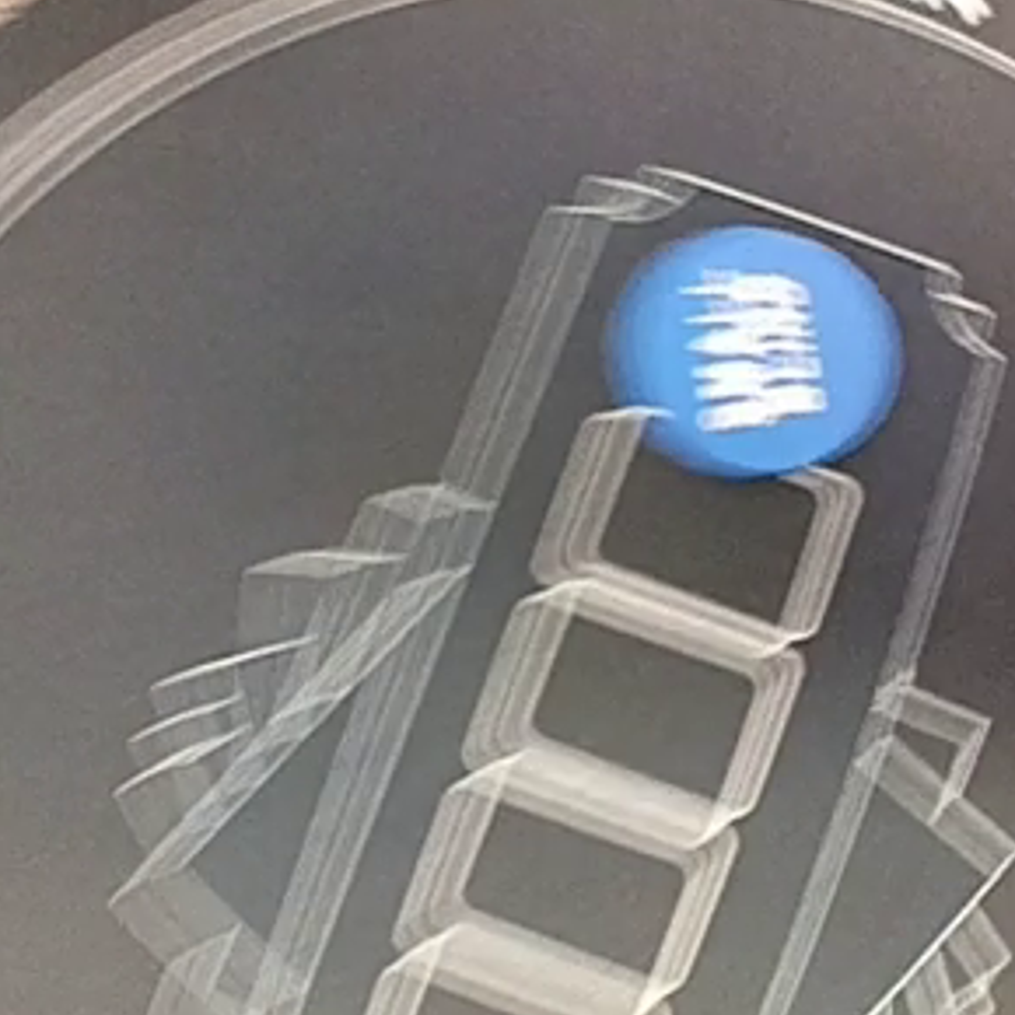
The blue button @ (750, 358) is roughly 2.2 inches across.
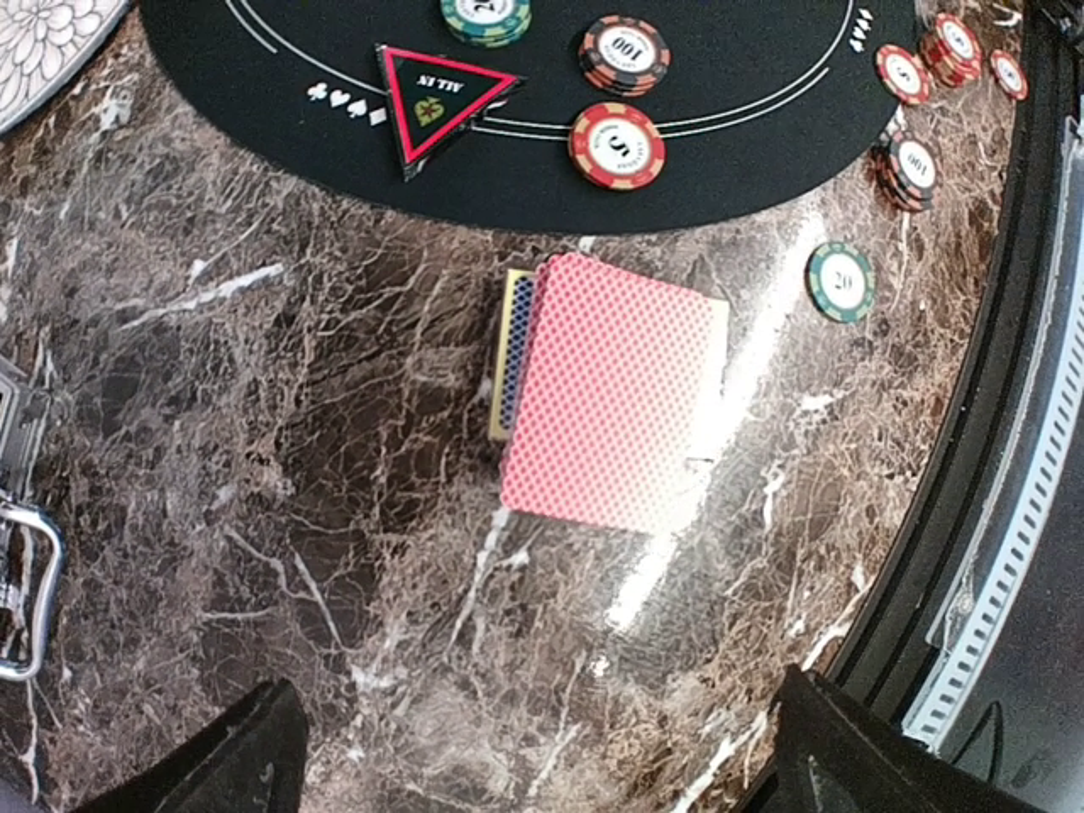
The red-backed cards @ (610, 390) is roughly 2.5 inches across.
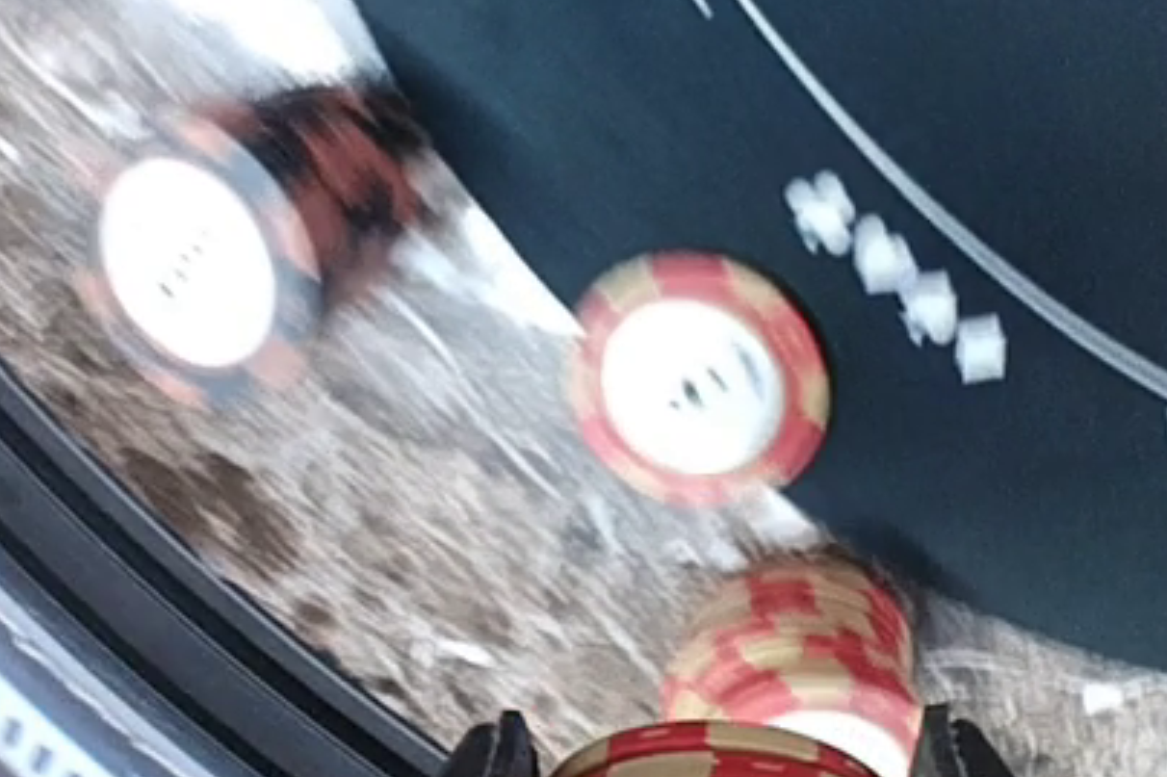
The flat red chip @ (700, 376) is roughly 1.5 inches across.
